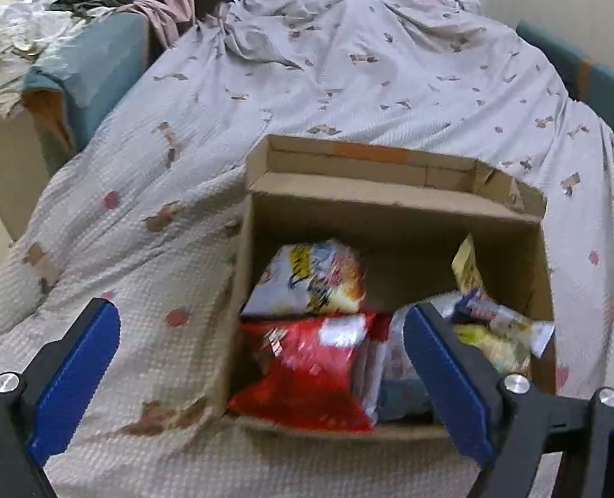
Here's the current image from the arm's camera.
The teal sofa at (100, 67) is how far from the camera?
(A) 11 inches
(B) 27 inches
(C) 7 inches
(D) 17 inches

D

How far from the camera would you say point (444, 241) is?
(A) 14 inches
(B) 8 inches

A

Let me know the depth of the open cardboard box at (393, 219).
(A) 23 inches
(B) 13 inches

B

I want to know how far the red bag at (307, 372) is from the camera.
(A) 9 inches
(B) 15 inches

A

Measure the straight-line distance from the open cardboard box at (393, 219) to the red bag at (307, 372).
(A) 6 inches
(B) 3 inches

A

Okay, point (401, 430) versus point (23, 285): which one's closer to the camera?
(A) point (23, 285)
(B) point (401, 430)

B

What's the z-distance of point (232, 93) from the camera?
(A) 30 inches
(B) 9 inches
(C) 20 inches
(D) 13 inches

A

